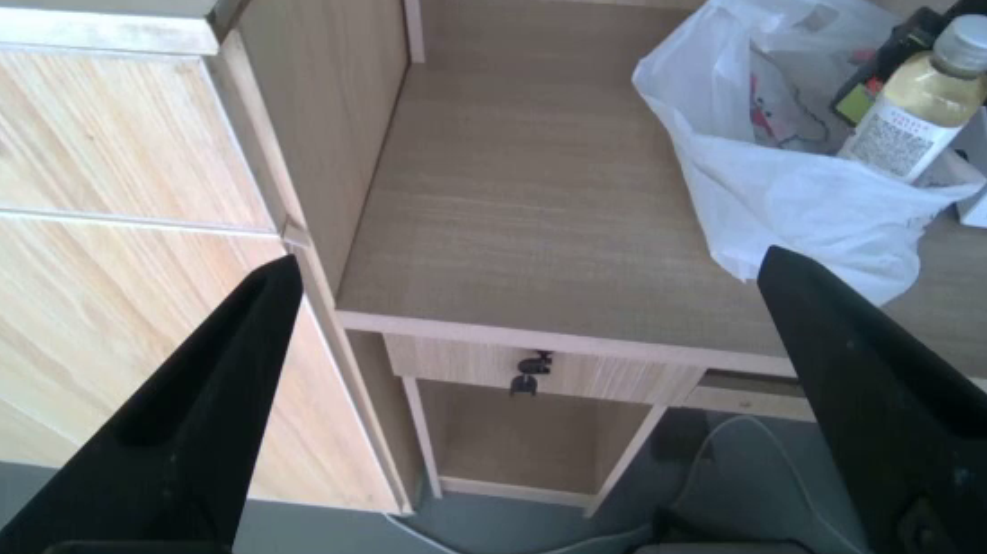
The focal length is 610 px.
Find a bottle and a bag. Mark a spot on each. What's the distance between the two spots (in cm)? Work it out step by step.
Bottle: at (933, 94), depth ≈ 41.8 cm
Bag: at (743, 76), depth ≈ 58.8 cm
Offset across the image ≈ 9.4 cm
Depth offset = 58.8 - 41.8 = 17.0 cm
Distance = sqrt(offset across the image^2 + depth offset^2) = sqrt(9.4^2 + 17.0^2) = 19.4 cm
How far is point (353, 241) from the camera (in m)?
0.51
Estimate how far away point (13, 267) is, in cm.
44.8
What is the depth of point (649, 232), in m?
0.52
